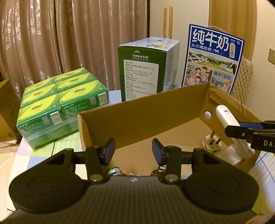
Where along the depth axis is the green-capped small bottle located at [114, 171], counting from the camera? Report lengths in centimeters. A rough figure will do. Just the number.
22
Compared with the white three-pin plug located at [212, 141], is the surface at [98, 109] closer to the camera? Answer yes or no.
yes
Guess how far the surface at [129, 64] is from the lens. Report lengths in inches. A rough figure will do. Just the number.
12
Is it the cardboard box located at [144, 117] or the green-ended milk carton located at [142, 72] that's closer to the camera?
cardboard box
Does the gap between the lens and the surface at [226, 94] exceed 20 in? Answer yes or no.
no
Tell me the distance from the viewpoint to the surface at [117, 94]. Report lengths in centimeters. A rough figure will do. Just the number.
48
